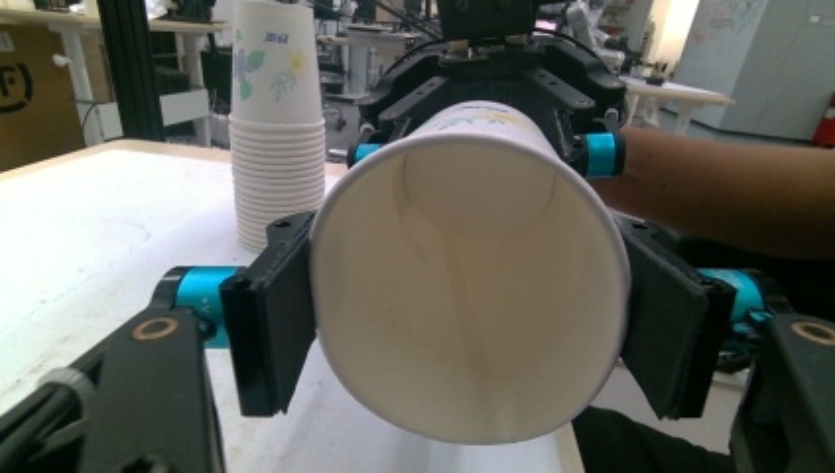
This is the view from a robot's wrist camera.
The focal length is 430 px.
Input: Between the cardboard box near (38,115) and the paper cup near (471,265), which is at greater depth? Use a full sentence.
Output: Between the paper cup near (471,265) and the cardboard box near (38,115), the one that lies farther from the camera is the cardboard box.
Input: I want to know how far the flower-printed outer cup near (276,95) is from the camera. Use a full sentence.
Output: The image puts the flower-printed outer cup near (276,95) at a depth of 29.3cm.
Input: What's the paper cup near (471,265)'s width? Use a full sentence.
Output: To fit around the paper cup near (471,265), the fingers should spread 6.5cm.
